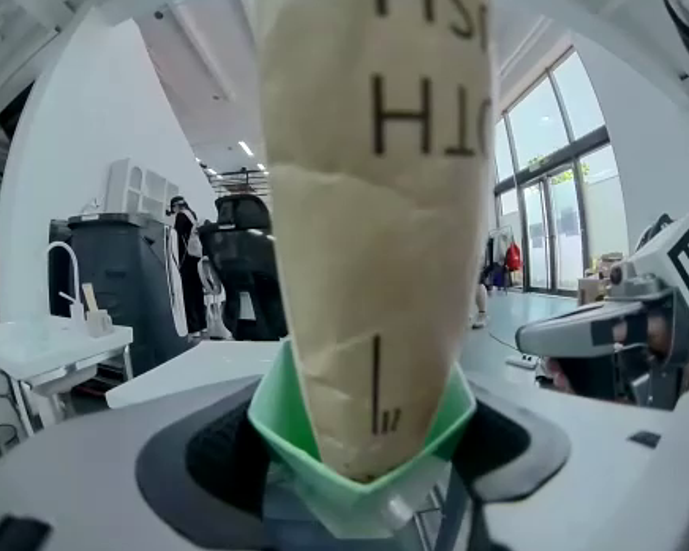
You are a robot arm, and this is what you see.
(1) Which is nearer in depth, pixel [474, 340] or pixel [515, 194]?
Solution: pixel [474, 340]
(2) I want to know how far pixel [511, 171] is from the camera. (in centimetres) Leave out the unit.
Solution: 455
(3) Which is closer to the camera if you compare pixel [269, 318] and pixel [582, 236]?
Solution: pixel [269, 318]
